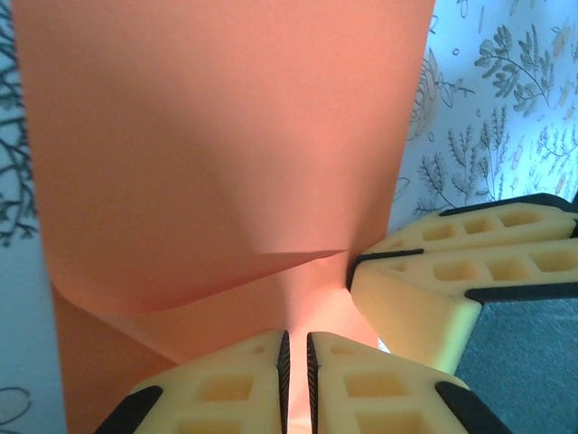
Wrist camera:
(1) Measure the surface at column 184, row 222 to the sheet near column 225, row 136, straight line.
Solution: 2.0 centimetres
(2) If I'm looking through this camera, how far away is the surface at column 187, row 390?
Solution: 6.3 centimetres
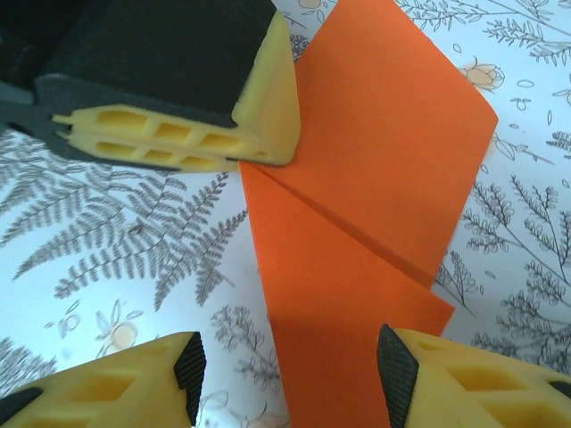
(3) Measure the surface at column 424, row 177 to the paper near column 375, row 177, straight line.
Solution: 2.7 centimetres
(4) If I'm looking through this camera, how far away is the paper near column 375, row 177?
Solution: 14.3 centimetres
